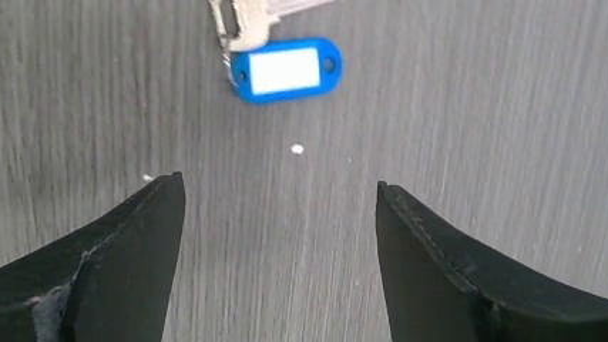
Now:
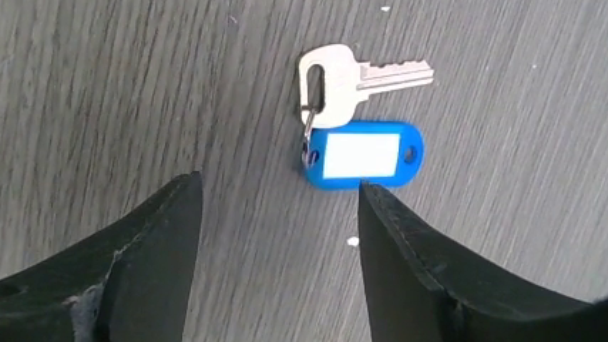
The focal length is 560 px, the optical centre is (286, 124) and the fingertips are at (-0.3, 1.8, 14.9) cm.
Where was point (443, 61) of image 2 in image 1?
out of view
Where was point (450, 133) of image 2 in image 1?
[365, 41]
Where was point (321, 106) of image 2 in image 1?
[237, 32]
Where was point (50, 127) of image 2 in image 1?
[9, 80]
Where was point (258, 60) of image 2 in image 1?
out of view
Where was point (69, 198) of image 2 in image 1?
[37, 138]
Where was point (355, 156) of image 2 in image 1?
[279, 71]
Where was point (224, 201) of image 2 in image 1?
[171, 126]
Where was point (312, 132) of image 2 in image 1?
[235, 55]
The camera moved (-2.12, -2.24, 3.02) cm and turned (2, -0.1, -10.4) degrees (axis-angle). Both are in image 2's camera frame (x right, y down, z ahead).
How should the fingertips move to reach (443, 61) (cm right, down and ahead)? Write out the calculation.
In image 1: out of view, so can't triangulate
Depth by eye: about 18.7 cm
Right of the camera = (x - centre x) * depth / focal length = (443 - 286) * 18.7 / 560 = 5.2 cm
Down from the camera = (y - centre y) * depth / focal length = (61 - 124) * 18.7 / 560 = -2.1 cm
From the fingertips = (right, down, depth) - fingertips = (5.2, -2.1, 18.7) - (-0.3, 1.8, 14.9) = (5.5, -3.9, 3.8) cm
Would the fingertips close on that exact spot? no
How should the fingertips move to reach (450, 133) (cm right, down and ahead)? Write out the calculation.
In image 1: (365, 41)
Lens distortion: small
Without the rotation = (365, 41) rotated by (-2, 0.1, 10.4) degrees = (378, 76)
Shift in x = 378 - 450 = -72 px
Pixels from centre = 378 - 286 = 92 px
Depth = (focal length * move right - pixels from centre * move ahead) / shift = (560 * (-2.12) - 92 * 3.02) / (-72) = (-1187.2 - 277.84) / (-72) = -1465.04 / (-72) = 20.3 cm
Right of the camera = (x - centre x) * depth / focal length = (450 - 286) * 20.3 / 560 = 5.9 cm
Down from the camera = (y - centre y) * depth / focal length = (133 - 124) * 20.3 / 560 = 0.3 cm
From the fingertips = (right, down, depth) - fingertips = (5.9, 0.3, 20.3) - (-0.3, 1.8, 14.9) = (6.2, -1.5, 5.4) cm
Would the fingertips close on that exact spot? no
